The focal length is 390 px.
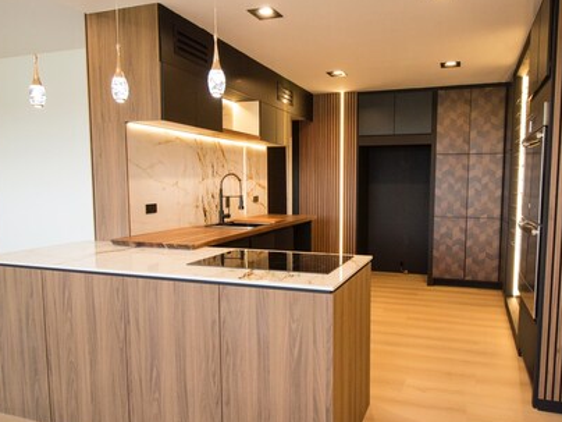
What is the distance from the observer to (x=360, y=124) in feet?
17.8

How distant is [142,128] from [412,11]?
2261mm

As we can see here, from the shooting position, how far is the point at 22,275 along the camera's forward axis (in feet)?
7.90

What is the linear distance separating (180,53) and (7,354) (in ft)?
7.43

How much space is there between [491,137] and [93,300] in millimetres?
4664

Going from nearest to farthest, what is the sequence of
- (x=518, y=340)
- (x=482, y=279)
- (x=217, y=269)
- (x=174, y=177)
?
(x=217, y=269) → (x=518, y=340) → (x=174, y=177) → (x=482, y=279)

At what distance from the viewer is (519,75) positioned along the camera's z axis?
3.79m

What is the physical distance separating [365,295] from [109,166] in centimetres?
225

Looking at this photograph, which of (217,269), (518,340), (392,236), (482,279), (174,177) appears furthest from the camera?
(392,236)

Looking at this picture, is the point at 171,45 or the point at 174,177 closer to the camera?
the point at 171,45

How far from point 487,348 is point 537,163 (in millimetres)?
1621

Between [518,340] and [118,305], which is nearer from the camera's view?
[118,305]

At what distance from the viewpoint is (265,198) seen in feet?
17.4

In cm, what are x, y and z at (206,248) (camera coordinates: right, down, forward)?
(-50, 27, 287)

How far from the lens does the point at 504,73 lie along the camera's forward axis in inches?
165

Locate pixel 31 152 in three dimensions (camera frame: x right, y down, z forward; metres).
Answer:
(-2.78, -0.65, 4.93)

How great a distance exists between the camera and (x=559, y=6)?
2.07 metres

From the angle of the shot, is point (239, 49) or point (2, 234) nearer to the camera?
point (239, 49)

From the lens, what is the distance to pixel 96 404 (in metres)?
2.28

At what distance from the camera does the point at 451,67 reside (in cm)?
405

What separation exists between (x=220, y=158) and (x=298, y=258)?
7.76 ft

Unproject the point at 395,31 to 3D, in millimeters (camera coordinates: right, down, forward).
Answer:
(959, -1477, 3161)

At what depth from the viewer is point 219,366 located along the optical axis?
192cm
